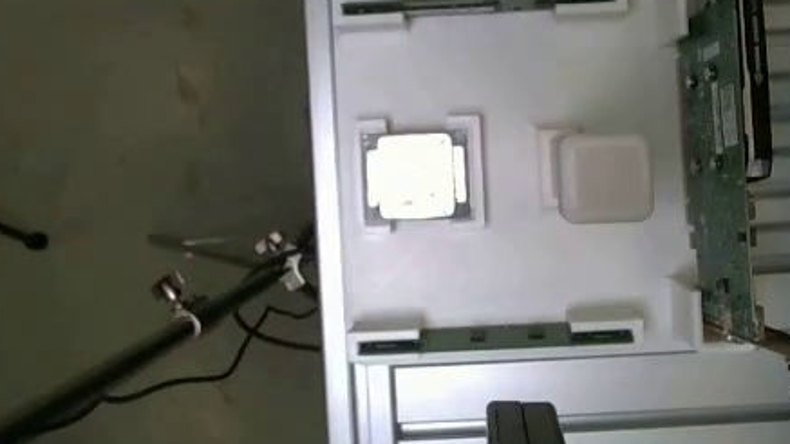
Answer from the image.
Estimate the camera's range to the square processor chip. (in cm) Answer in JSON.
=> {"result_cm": 35.8}
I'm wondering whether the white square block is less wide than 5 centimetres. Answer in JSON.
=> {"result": true}
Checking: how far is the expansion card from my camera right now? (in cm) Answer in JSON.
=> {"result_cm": 31.4}
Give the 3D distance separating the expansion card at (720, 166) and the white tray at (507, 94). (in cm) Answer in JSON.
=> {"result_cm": 11.3}
